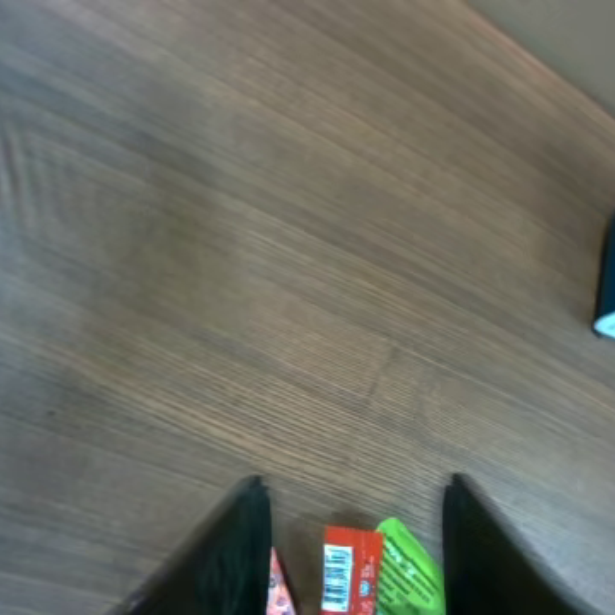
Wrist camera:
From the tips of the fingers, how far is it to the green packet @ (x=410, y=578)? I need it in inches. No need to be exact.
10 in
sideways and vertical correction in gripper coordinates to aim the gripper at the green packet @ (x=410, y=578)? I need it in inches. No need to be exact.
right by 1 in, down by 8 in
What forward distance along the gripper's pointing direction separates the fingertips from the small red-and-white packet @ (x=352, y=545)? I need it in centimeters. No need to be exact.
15 cm
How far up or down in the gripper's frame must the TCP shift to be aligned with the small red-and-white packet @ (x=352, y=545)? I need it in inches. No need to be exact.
down by 7 in
